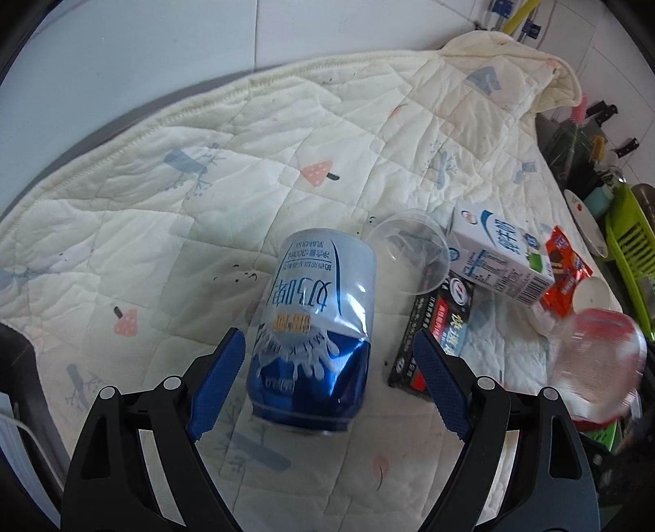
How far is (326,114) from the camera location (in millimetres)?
194

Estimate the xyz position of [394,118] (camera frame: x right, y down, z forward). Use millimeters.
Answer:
(69, -155, 231)

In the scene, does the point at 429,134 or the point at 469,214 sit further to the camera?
the point at 429,134

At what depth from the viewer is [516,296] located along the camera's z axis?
0.18 meters

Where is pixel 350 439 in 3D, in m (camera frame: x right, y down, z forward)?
(0.014, 0.118, 0.139)

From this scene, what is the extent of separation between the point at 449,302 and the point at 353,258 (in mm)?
96

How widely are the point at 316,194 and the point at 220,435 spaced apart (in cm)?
20.4

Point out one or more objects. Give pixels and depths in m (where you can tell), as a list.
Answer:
- clear plastic cup [408,250]
- cream quilt [163,224]: 0.163 m
- bottle [598,360]

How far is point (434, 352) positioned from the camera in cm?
9.2

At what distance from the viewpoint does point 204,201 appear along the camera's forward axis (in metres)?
0.17

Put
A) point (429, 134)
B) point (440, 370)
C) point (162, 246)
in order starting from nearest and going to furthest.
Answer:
point (440, 370) → point (162, 246) → point (429, 134)

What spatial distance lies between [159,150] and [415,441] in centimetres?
26.4

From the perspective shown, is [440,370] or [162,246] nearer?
[440,370]

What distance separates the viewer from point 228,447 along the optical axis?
0.406ft

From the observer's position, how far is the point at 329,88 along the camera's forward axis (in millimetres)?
176

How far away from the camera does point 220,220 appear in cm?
18.4

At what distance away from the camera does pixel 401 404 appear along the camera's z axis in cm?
15.6

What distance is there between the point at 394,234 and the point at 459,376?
0.17 metres
